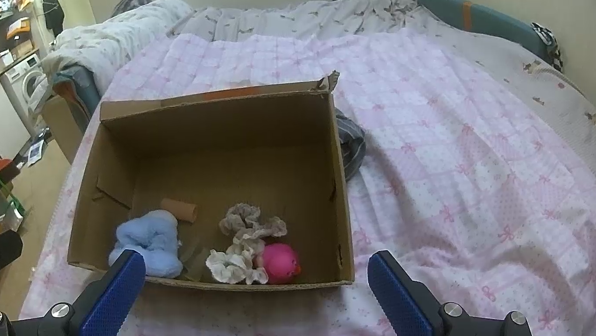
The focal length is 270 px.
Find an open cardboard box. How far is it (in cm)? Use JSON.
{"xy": [216, 135], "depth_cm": 32.8}
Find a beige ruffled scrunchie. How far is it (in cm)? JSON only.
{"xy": [252, 222], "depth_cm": 30.7}
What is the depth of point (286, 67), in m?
0.641
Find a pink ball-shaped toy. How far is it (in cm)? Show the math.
Position in the image: (281, 262)
Edges: (265, 271), (296, 252)
Size in pixels = √((296 - 265)² + (271 - 252)²) = 36 px
Actual size ≈ 3.6 cm
Distance = focal length × actual size / size in pixels = 270 × 3.6 / 36 = 27.0 cm
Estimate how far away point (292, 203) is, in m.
0.318
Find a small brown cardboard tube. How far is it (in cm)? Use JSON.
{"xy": [180, 209], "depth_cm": 33.4}
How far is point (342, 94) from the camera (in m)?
0.520
